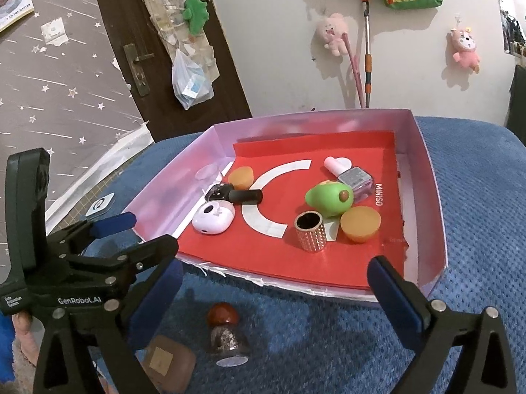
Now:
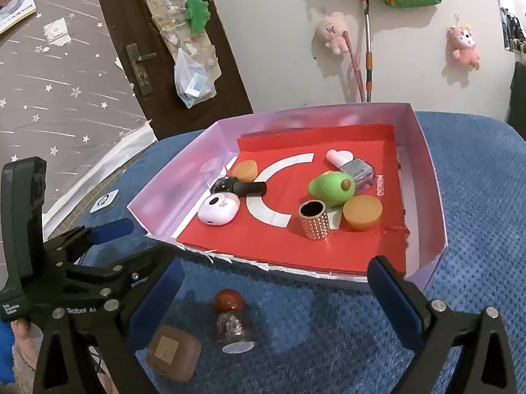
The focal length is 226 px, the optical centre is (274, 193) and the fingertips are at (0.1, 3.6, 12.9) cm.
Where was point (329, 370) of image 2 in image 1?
[324, 385]
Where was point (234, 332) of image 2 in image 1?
[228, 347]
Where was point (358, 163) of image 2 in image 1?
[356, 172]
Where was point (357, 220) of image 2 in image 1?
[355, 233]
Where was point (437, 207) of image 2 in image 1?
[437, 218]
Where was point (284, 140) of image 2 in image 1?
[281, 145]
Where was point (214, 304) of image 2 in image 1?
[208, 318]
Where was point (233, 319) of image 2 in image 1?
[227, 334]
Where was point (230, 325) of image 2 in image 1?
[224, 340]
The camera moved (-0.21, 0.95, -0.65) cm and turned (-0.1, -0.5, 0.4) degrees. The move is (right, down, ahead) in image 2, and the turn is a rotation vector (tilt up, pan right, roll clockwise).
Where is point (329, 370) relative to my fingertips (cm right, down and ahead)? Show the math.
In image 1: (324, 385)
Lens distortion: too large to triangulate
Estimated depth: about 11.7 cm
Right of the camera: about 3.8 cm
Down from the camera: about 12.3 cm
Offset = (right, down, depth) - fingertips = (3.8, 12.3, 11.7) - (0.1, 3.6, 12.9) = (3.7, 8.7, -1.2) cm
Is that point where the fingertips would close? no
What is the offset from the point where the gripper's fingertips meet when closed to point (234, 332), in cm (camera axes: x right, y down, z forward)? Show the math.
In image 1: (228, 347)
Lens distortion: too large to triangulate
Estimated depth: about 13.8 cm
Right of the camera: about -2.8 cm
Down from the camera: about 10.0 cm
Offset = (right, down, depth) - fingertips = (-2.8, 10.0, 13.8) - (0.1, 3.6, 12.9) = (-2.9, 6.4, 0.9) cm
Is that point where the fingertips would close? no
